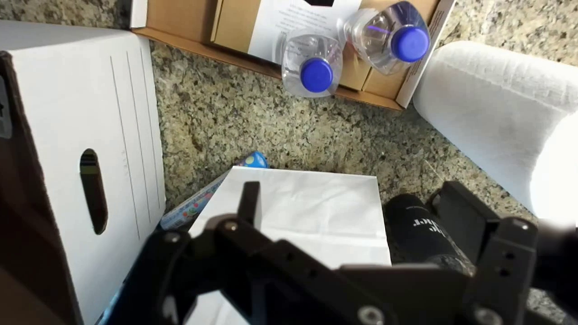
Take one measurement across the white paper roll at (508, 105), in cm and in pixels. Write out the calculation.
Physical size: about 14.0 cm
Opposite edges: (491, 177), (521, 54)
Size in pixels = sqrt((521 - 491)^2 + (177 - 54)^2) = 127 px
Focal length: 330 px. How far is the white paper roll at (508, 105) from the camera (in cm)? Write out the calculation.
Distance = focal length * physical size / size in pixels = 330 * 14.0 / 127 = 36.4 cm
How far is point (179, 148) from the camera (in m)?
0.557
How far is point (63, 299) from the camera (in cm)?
41.9
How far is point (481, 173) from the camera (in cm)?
59.5
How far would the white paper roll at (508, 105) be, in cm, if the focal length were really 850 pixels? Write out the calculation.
Distance = focal length * physical size / size in pixels = 850 * 14.0 / 127 = 93.7 cm
